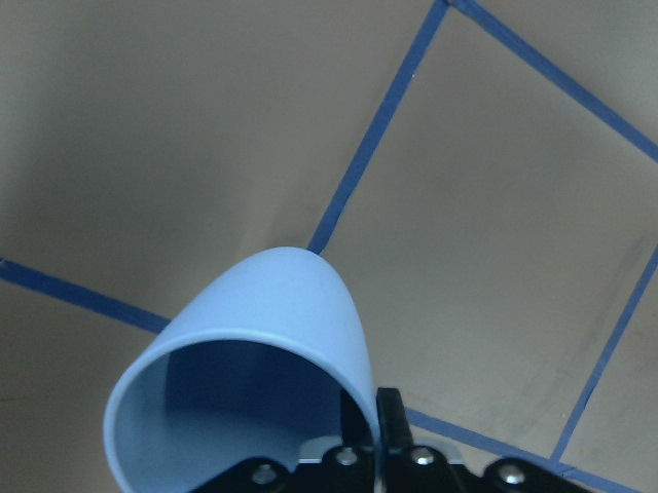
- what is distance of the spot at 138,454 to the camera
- 14.8 cm
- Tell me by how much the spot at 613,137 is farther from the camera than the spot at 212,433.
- 14.1 cm
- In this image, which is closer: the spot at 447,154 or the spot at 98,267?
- the spot at 98,267
